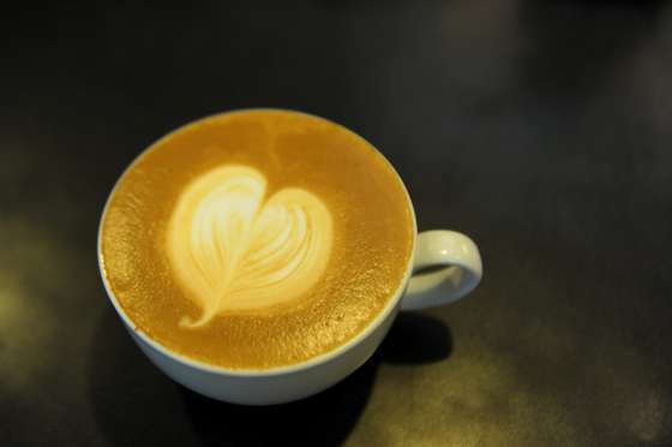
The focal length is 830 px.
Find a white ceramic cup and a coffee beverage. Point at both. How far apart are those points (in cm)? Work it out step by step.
White ceramic cup: at (318, 373), depth ≈ 25.0 cm
Coffee beverage: at (256, 239), depth ≈ 27.7 cm
Difference across the image ≈ 4.5 cm
Depth difference = 27.7 - 25.0 = 2.7 cm
Straight-line distance = √(difference across the image² + depth difference²) = √(4.5² + 2.7²) = 5.2 cm
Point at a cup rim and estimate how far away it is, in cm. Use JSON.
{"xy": [252, 371], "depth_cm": 24.3}
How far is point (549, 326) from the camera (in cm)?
31.6
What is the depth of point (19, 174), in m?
0.36
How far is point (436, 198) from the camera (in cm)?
35.3
